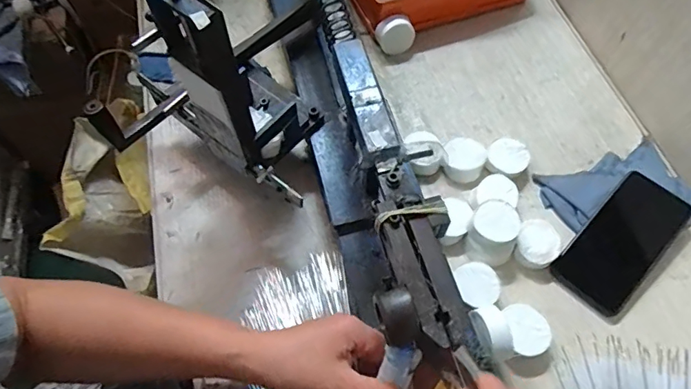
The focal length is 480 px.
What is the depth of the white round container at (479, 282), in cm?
49.0
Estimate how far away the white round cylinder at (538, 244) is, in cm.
51.1
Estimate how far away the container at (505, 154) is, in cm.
56.0
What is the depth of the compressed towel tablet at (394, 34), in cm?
66.1
